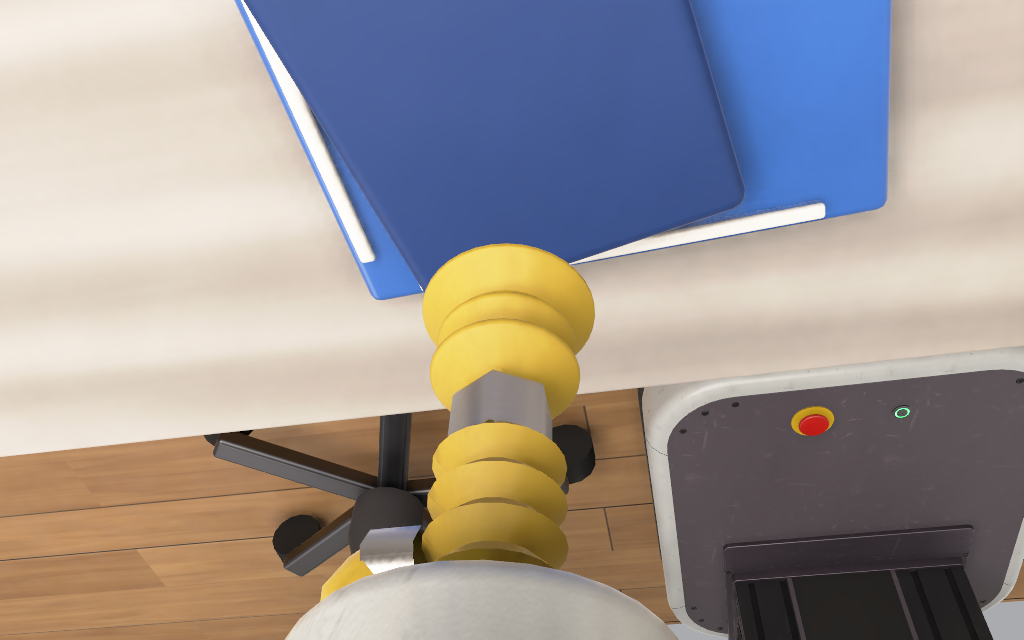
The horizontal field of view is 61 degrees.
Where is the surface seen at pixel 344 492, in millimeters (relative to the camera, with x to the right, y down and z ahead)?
(-260, 268, 1336)

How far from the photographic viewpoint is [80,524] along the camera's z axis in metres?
1.60

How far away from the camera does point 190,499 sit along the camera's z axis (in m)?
1.54

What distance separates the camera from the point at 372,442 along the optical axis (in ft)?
4.67

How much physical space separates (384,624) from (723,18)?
0.15 meters

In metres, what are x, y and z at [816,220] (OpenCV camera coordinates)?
(0.073, -0.024, 0.206)

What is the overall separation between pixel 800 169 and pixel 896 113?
0.03 m

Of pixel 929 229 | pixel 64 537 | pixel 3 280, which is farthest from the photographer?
pixel 64 537

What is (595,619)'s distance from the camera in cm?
6.9

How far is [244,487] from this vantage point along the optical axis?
1.51 meters

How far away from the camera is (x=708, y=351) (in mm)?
245

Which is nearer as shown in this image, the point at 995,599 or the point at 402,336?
the point at 402,336

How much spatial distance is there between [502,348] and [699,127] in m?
0.09

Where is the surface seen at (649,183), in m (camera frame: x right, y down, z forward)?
(0.030, -0.030, 0.189)

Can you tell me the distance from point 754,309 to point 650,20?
96mm

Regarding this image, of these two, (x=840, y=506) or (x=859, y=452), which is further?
(x=840, y=506)

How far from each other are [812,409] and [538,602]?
3.196 ft

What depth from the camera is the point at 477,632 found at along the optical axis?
6.5 cm

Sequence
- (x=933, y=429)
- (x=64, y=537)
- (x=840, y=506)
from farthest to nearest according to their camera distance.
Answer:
1. (x=64, y=537)
2. (x=840, y=506)
3. (x=933, y=429)

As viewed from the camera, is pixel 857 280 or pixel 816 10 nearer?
pixel 816 10

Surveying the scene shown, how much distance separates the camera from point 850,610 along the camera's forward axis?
1114mm

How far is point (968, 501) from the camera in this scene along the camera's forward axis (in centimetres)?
107.6

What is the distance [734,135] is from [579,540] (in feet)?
4.79
